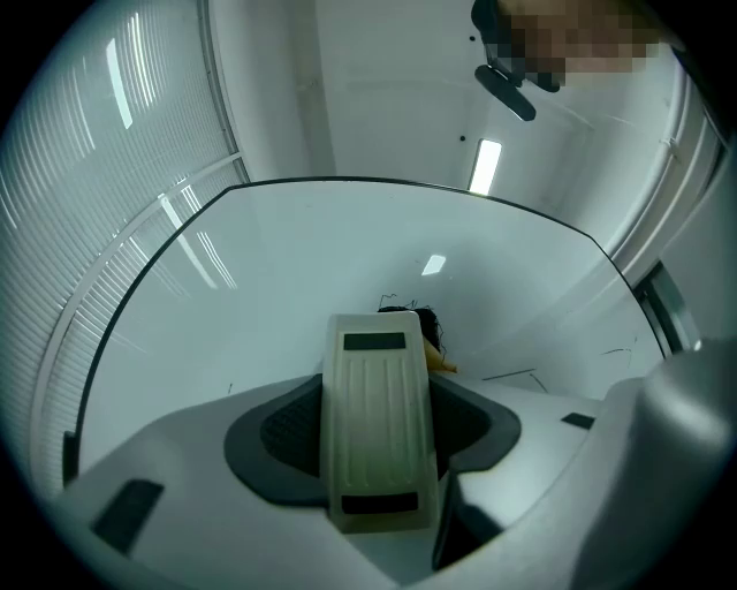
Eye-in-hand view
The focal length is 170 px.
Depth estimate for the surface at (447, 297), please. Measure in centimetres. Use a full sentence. The surface at (447, 297) is at a depth of 15.3 cm.
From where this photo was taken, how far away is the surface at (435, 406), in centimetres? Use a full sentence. The distance between the lens and the surface at (435, 406) is 8.8 cm.
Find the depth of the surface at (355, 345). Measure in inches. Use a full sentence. From where the picture was taken, the surface at (355, 345) is about 3.9 in away.
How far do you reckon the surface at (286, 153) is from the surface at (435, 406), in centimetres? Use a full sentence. The surface at (286, 153) and the surface at (435, 406) are 177.4 cm apart.
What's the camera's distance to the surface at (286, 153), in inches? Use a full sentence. The surface at (286, 153) appears at a camera distance of 44.7 in.
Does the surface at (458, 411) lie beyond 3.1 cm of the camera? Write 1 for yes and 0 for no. 1
